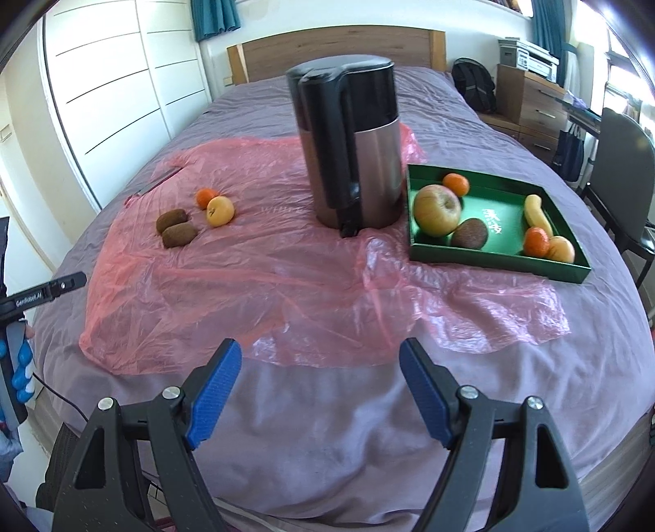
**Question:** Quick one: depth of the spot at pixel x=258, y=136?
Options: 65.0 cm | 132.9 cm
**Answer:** 65.0 cm

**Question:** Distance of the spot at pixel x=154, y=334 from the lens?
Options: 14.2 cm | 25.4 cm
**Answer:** 25.4 cm

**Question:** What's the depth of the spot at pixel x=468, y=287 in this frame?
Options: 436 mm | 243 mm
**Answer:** 243 mm

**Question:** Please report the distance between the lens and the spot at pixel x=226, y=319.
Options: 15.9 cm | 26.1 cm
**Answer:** 26.1 cm

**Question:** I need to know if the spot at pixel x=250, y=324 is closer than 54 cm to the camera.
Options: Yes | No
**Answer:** Yes

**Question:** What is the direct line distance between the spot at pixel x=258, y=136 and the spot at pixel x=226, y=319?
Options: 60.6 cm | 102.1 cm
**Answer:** 60.6 cm

